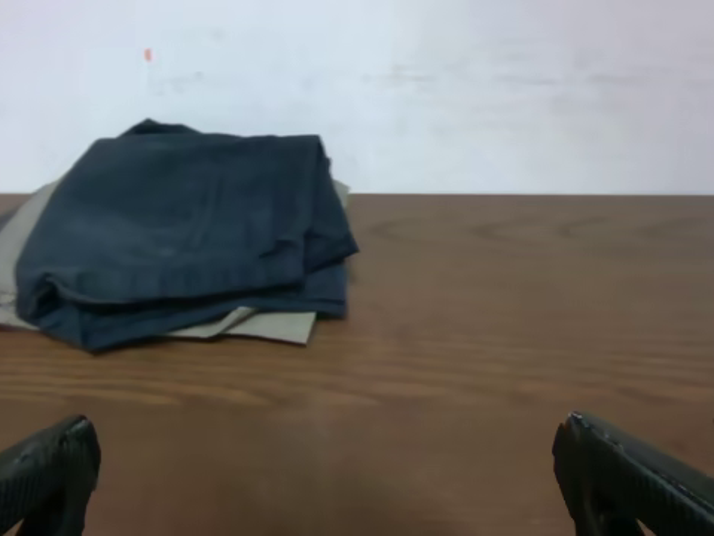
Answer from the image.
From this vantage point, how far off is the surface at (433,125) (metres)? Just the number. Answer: 0.577
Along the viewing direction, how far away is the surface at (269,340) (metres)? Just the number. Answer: 0.369
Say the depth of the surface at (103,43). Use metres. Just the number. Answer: 0.511
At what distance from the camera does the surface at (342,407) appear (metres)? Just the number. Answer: 0.316
